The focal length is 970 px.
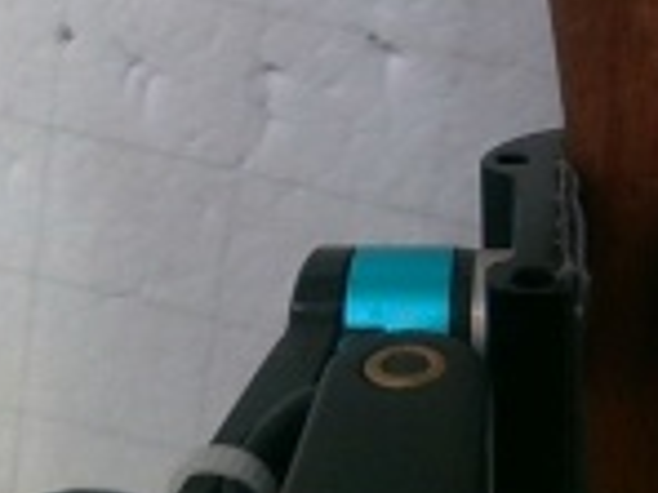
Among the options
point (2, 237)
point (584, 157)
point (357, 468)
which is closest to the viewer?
point (357, 468)

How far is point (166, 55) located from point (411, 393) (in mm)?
66

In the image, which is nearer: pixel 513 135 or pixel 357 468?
pixel 357 468

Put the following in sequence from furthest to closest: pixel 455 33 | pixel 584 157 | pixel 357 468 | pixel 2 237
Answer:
1. pixel 2 237
2. pixel 455 33
3. pixel 584 157
4. pixel 357 468

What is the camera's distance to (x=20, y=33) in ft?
0.402

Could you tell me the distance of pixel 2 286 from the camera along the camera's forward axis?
133mm

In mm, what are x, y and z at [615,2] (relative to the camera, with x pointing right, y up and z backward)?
(24, 20, -76)

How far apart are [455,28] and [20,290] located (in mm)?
64

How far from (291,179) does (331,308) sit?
0.141ft

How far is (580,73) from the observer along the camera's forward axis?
0.268ft

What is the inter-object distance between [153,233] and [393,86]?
1.39 inches

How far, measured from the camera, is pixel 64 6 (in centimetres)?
12.0

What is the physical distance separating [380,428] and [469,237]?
55 millimetres

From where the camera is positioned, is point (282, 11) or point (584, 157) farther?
point (282, 11)

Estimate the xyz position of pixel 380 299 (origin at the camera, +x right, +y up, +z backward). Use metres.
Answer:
(0.004, -0.004, -0.078)

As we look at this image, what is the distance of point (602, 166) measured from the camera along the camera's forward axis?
85 millimetres

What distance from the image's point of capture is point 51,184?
0.417ft

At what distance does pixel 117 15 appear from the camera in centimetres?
11.9

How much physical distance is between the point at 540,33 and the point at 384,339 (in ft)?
0.164

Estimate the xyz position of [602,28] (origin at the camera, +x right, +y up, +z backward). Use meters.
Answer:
(0.023, 0.018, -0.078)

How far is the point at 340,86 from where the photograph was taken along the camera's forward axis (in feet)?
0.377

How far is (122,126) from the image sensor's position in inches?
4.84
